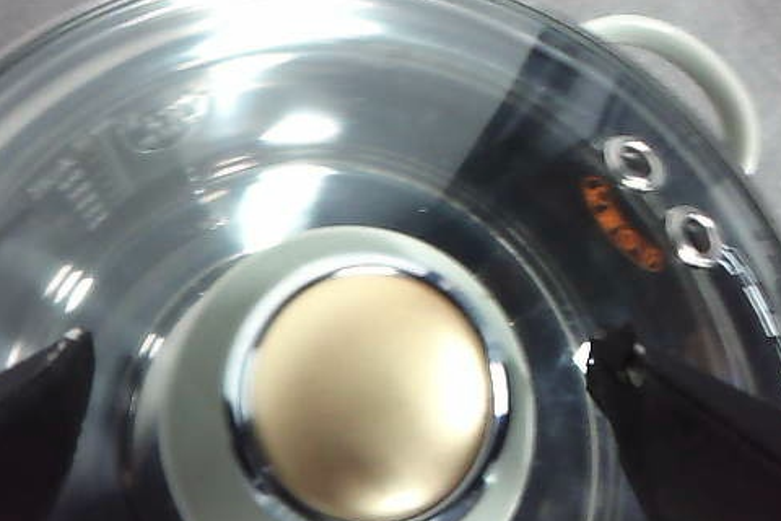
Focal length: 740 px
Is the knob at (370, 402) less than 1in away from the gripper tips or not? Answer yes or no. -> yes
